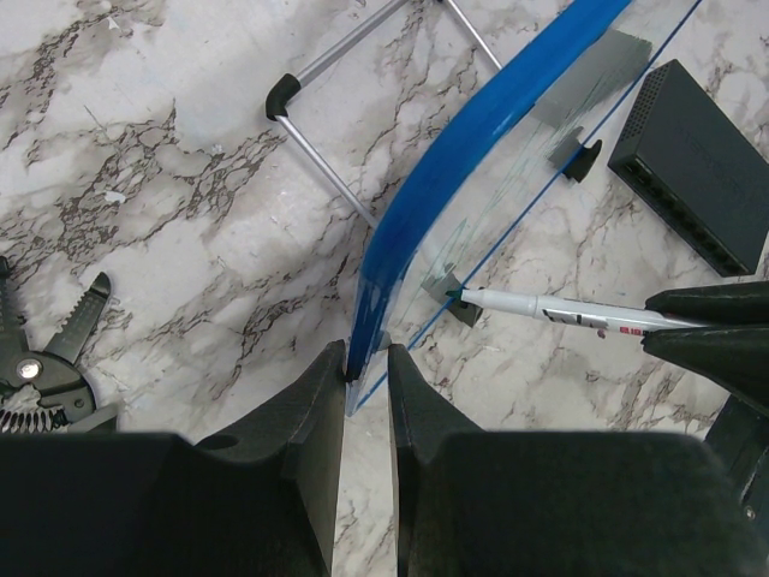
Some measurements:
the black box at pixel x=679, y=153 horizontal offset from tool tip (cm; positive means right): 23
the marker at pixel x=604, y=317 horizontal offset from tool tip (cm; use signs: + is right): 9
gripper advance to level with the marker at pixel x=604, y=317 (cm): 3
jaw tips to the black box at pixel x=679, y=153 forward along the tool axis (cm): 23
